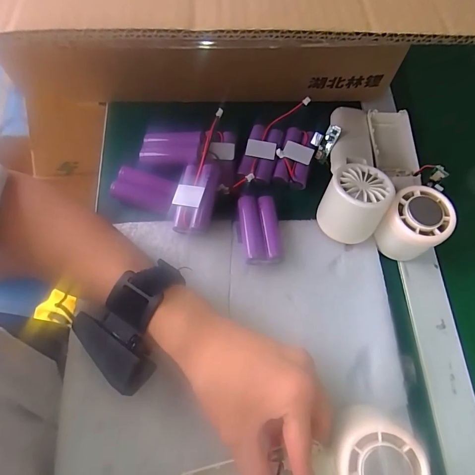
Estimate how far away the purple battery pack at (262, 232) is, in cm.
31.7
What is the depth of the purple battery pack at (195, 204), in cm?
31.7
